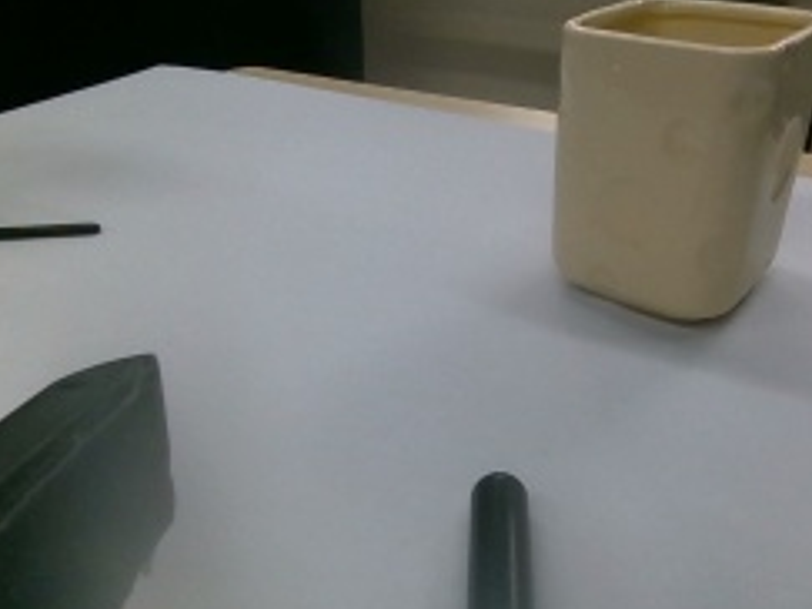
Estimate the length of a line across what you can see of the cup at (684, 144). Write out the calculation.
Actual size: about 13.3 cm
Edge pixels: (668, 315), (698, 2)
Size in the image = sqrt((698 - 668)^2 + (315 - 2)^2) = 314 px
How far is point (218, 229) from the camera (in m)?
0.384
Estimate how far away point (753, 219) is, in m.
0.268
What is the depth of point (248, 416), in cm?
25.6
